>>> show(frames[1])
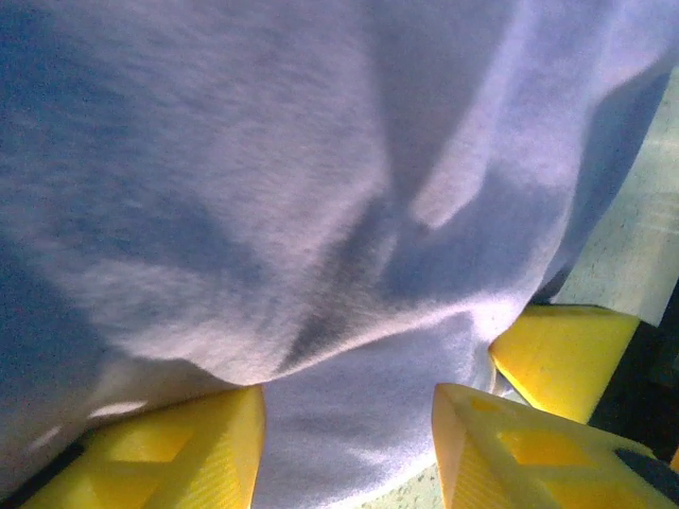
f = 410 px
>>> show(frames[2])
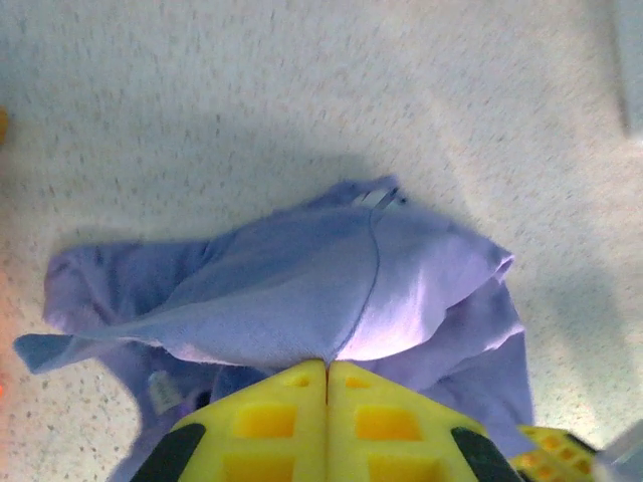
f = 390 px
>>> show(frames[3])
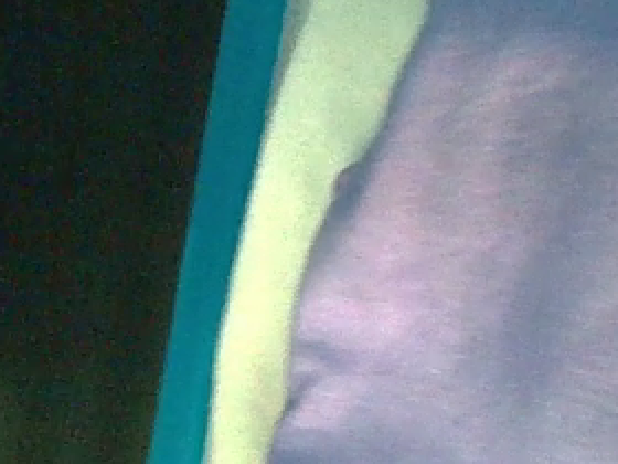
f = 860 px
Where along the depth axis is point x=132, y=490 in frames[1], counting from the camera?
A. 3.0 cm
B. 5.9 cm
B
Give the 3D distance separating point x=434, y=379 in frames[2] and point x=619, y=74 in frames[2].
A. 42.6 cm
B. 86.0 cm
A
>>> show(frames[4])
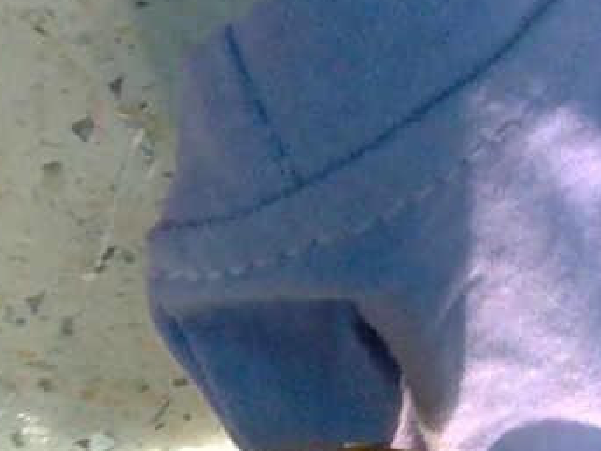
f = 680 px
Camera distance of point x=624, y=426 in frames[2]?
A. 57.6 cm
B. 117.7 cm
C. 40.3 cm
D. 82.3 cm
C
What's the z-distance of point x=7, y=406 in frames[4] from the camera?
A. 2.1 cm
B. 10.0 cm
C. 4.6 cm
B
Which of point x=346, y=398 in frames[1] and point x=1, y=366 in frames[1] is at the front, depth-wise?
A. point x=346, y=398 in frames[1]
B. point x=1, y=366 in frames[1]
B
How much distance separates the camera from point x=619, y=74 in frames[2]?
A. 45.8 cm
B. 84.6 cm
A
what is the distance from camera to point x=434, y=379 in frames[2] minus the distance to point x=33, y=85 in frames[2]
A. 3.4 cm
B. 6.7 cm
B
